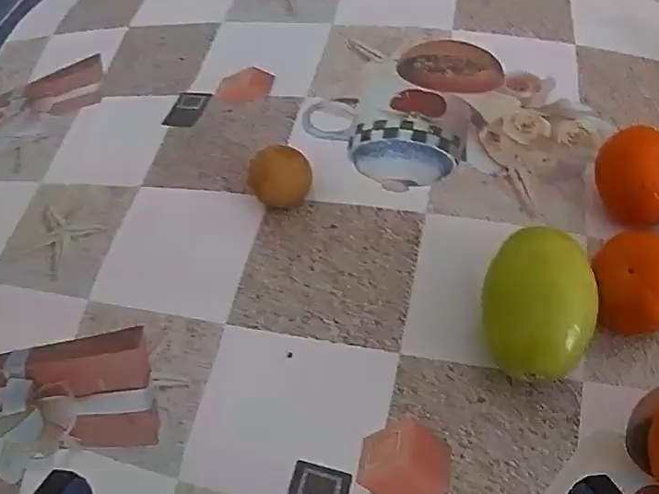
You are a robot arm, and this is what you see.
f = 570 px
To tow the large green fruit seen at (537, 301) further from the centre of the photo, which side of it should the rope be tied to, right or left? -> right
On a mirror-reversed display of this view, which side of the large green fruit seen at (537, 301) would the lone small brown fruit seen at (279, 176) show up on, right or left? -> right
